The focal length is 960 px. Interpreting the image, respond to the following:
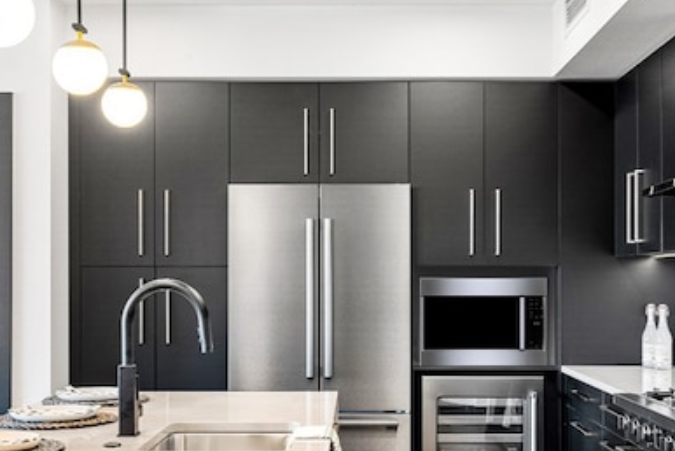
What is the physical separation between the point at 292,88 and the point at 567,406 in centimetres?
204

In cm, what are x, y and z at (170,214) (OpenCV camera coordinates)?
(-82, -5, 476)

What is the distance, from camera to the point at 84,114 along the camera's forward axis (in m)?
4.78

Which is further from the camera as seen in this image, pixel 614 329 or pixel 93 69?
pixel 614 329

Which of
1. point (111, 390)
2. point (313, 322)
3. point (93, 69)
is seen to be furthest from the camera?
point (313, 322)

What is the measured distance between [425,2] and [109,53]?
1.55 meters

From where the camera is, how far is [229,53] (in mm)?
4749

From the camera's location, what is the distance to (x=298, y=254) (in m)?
4.61

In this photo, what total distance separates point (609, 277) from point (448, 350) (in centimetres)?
87

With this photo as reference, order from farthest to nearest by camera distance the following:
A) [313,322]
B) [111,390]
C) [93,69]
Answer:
[313,322]
[111,390]
[93,69]

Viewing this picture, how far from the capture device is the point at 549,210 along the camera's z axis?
4.74 m

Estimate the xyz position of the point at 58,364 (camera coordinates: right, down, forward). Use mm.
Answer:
(-1332, 664, 4588)

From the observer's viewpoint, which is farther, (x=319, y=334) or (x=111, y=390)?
(x=319, y=334)

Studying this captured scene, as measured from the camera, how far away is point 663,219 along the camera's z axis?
4.00m

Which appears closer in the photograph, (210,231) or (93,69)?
(93,69)

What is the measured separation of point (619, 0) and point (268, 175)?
76.0 inches

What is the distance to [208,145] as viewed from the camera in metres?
4.77

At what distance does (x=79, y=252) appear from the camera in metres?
4.75

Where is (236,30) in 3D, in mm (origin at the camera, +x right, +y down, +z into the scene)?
(-490, -949, 4767)

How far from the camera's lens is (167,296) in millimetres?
4672

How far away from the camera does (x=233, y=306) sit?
181 inches

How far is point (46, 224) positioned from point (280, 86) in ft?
4.27

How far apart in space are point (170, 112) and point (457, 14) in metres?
1.48
